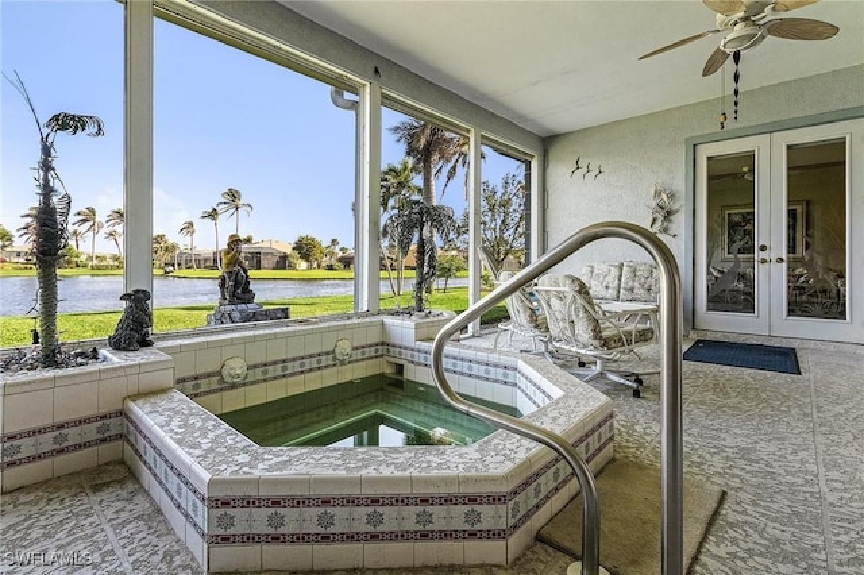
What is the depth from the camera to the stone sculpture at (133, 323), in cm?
246.5
